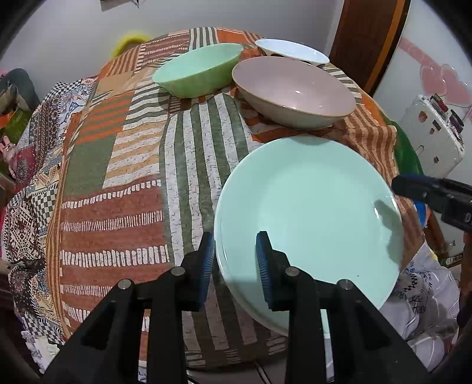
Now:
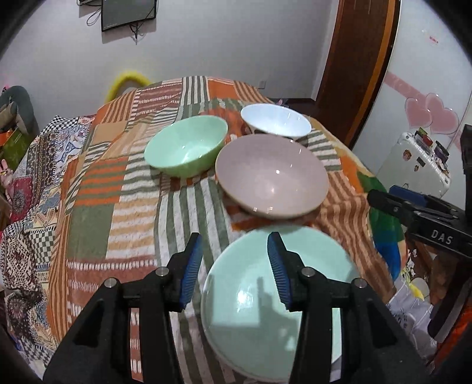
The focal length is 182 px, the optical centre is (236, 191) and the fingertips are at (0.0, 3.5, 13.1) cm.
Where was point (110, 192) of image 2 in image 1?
[113, 124]
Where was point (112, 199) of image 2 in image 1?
[115, 130]
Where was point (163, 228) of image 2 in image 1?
[170, 144]
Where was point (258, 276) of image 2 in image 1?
[285, 191]
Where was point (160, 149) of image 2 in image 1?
[169, 70]
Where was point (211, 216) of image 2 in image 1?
[227, 126]
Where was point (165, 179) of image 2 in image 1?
[175, 103]
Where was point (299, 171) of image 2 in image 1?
[321, 90]
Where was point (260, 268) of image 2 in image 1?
[286, 181]
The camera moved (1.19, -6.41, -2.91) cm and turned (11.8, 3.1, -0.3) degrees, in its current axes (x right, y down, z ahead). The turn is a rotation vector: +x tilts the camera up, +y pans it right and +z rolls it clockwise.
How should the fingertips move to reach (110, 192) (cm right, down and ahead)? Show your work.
Match in image 1: (113, 124)
Lens distortion: too large to triangulate
Estimated depth ≈ 26.8 cm
Right of the camera ≈ -22.5 cm
Down from the camera ≈ 0.3 cm
Offset = (right, down, depth) - fingertips = (-22.5, 0.3, 26.8) - (0.0, 3.5, 13.1) = (-22.5, -3.2, 13.7) cm
Would closing now pinch that exact spot? no
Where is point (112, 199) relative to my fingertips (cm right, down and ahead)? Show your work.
Match in image 1: (115, 130)
Lens distortion: too large to triangulate
Estimated depth ≈ 26.1 cm
Right of the camera ≈ -21.4 cm
Down from the camera ≈ 1.4 cm
Offset = (right, down, depth) - fingertips = (-21.4, 1.4, 26.1) - (0.0, 3.5, 13.1) = (-21.4, -2.1, 13.0) cm
Would closing now pinch that exact spot? no
